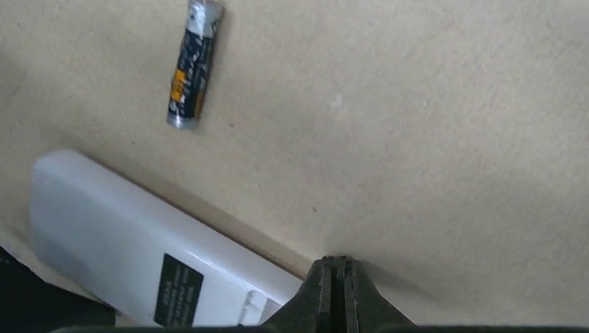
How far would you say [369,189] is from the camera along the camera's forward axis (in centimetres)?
13.8

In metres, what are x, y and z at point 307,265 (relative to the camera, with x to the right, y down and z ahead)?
(0.005, 0.036, 0.159)

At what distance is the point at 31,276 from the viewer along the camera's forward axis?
18.5 cm

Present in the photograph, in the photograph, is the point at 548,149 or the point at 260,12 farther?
the point at 260,12

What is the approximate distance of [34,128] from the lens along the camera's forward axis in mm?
196

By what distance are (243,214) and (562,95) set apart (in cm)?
11.0

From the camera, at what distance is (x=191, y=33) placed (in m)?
0.14

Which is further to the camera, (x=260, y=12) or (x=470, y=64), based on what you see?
(x=260, y=12)

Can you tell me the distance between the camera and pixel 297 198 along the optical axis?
15.1 centimetres

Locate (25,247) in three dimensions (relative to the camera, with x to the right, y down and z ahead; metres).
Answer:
(-0.132, 0.040, 0.230)

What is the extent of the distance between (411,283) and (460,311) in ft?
0.06

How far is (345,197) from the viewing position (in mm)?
143

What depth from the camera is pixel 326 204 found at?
0.481ft

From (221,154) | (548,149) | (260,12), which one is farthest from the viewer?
(221,154)

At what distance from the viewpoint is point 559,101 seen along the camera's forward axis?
0.349ft

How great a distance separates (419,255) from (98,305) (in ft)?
0.48

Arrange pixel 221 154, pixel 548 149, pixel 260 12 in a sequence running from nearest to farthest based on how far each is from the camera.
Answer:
1. pixel 548 149
2. pixel 260 12
3. pixel 221 154

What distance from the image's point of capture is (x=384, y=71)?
124mm

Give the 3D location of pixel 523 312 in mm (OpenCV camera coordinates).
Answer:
(72, 46, 128)

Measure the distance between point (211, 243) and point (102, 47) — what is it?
0.08 meters

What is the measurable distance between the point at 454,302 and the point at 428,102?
2.63 inches

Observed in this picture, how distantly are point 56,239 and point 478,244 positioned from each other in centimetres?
16.5

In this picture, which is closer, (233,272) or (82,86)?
(233,272)
